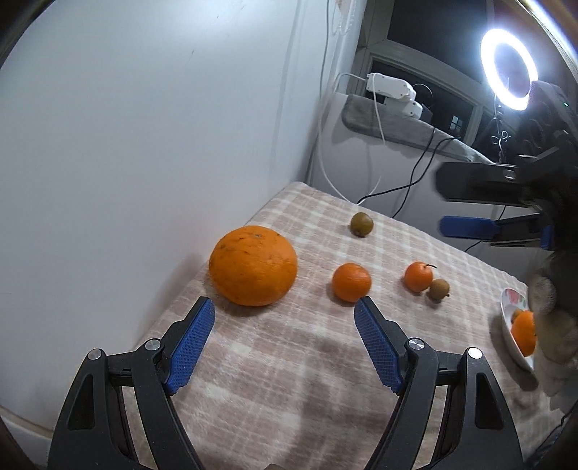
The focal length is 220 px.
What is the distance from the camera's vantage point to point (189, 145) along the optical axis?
0.131m

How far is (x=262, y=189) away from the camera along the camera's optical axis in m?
0.291

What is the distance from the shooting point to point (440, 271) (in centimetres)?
26.9

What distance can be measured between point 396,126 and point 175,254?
18.94 inches

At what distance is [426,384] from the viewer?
4.8 centimetres

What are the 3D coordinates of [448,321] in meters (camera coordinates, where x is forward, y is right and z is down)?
(0.196, 0.195, 0.097)

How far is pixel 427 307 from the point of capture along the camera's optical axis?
212 millimetres

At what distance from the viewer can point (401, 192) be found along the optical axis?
473mm

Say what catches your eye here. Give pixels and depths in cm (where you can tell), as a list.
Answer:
- plate [508,322]
- plaid-covered counter [275,391]: 12.4 cm
- big orange [254,270]: 15.3 cm

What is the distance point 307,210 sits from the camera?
32.9 cm

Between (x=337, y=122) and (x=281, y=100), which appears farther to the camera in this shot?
(x=337, y=122)

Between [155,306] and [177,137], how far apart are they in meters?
0.126

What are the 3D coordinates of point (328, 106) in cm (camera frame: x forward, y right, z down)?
(42.7, 10.0, -30.0)

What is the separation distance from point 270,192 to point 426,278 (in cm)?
24.4

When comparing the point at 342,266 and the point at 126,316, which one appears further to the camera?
the point at 342,266

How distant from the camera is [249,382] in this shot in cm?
12.6
